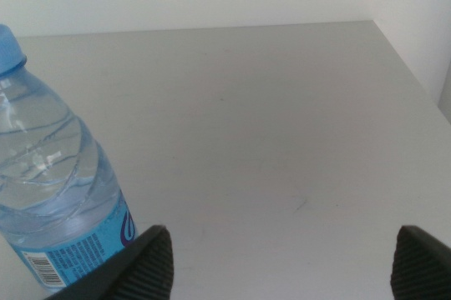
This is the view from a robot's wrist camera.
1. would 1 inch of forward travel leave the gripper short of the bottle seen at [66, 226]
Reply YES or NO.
YES.
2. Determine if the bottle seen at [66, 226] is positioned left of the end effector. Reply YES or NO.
YES.
